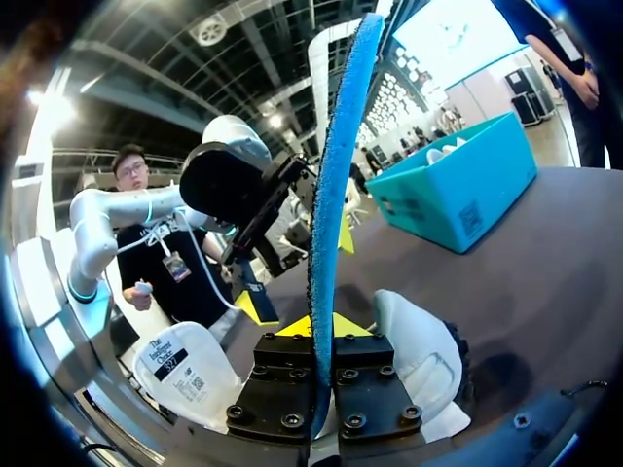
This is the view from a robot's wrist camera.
1. Estimate the camera's range to the white shoe at (419, 351).
3.2 inches from the camera.
2. How far back from pixel (451, 387) is pixel (449, 290) along the optical axis?
Just about 5.6 inches.
3. camera to pixel (383, 252) distance pls
About 17.9 inches.
4. Say which is nearer to the lens: pixel (440, 187) or pixel (195, 164).
Going with pixel (195, 164).
5. Which is the more faraway one, pixel (359, 264) or pixel (240, 279)?
The farther one is pixel (359, 264).
6. Pixel (195, 164) to the white shoe at (419, 351), how far?
The distance is about 8.0 inches.
7. Pixel (449, 290) to pixel (240, 279), how far?
9.6 inches or so.
